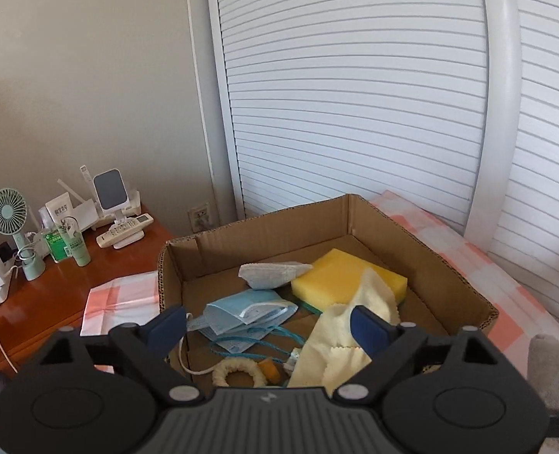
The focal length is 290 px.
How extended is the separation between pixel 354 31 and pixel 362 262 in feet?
1.394

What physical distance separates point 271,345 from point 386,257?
0.174m

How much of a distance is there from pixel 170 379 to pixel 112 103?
2.662 feet

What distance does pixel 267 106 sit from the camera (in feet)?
2.285

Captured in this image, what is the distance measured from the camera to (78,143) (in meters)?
0.611

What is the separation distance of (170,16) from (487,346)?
949 millimetres

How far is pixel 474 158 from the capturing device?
37.0 cm

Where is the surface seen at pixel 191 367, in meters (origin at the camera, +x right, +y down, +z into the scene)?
(-0.077, 0.123, 0.224)

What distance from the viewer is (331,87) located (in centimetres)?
53.0

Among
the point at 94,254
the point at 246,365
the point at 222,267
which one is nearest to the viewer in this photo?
the point at 246,365

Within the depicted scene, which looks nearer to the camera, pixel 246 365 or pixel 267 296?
pixel 246 365

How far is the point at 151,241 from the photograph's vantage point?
1.808 ft

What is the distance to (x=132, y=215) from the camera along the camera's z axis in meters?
0.640

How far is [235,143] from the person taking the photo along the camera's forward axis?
87.5 cm

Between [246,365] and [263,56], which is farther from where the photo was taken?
[263,56]

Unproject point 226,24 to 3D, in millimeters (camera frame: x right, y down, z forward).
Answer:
(-144, -579, 661)

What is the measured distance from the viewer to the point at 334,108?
549 mm
